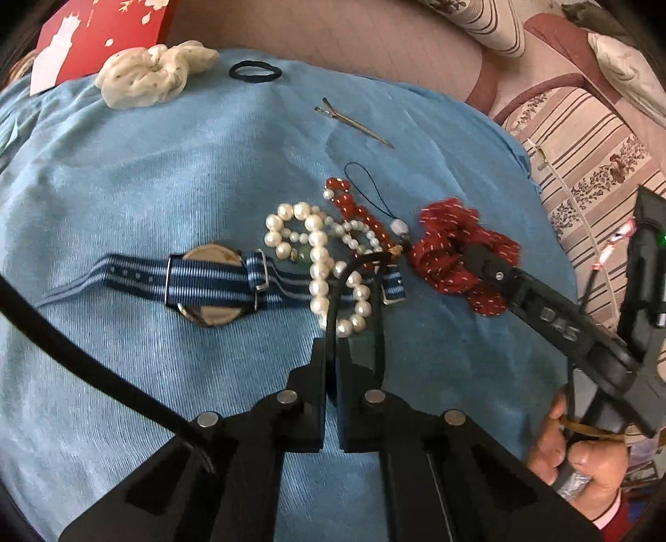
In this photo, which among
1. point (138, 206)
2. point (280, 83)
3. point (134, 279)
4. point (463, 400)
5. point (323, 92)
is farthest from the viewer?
point (323, 92)

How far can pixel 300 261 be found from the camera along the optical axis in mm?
139

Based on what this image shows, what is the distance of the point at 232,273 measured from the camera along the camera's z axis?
109 mm

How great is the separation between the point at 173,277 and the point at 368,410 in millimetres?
94

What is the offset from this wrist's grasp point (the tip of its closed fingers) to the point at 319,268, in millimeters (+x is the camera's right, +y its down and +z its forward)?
(-6, -40, 2)

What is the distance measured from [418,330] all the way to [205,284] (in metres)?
0.126

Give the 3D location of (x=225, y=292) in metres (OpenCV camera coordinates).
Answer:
(-0.047, 0.006, 0.106)

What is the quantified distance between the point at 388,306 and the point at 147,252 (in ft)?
0.461

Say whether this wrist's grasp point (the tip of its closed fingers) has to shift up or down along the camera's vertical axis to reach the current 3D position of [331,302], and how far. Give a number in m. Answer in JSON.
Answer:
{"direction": "up", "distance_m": 0.023}

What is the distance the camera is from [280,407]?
72 millimetres

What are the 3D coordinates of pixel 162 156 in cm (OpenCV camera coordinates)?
(-10.8, -7.8, 12.4)

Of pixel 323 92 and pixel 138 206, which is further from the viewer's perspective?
pixel 323 92

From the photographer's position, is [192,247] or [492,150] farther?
[492,150]

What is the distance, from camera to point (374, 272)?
0.147 metres

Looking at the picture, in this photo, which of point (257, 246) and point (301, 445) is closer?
point (301, 445)

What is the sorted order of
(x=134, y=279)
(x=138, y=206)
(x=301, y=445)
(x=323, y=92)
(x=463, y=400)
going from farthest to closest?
(x=323, y=92) → (x=463, y=400) → (x=138, y=206) → (x=134, y=279) → (x=301, y=445)

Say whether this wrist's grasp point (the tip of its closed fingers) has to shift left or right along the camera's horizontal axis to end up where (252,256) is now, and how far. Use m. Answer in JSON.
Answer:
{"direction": "left", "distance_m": 0.037}

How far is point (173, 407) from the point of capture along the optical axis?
0.089 m

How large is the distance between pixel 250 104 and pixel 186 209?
119 mm

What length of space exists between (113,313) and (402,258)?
0.180m

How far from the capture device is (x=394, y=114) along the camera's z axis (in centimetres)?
25.6

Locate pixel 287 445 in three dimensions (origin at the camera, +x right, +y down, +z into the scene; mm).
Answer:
(-13, 50, 64)

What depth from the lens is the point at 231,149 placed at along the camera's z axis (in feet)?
0.458

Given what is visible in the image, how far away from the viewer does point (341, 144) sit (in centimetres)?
19.3

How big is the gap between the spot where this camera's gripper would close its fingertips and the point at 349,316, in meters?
0.019

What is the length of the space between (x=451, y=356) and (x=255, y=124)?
0.713 feet

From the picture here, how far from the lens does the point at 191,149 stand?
0.132 m
